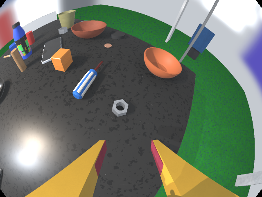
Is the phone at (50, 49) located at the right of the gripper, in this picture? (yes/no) no
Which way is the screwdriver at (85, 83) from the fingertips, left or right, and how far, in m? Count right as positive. -0.080
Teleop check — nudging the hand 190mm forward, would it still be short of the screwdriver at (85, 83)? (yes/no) no
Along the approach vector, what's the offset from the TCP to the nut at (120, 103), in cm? 9.5
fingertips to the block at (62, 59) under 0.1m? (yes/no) no
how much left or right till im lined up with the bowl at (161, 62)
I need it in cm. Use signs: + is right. +10.1
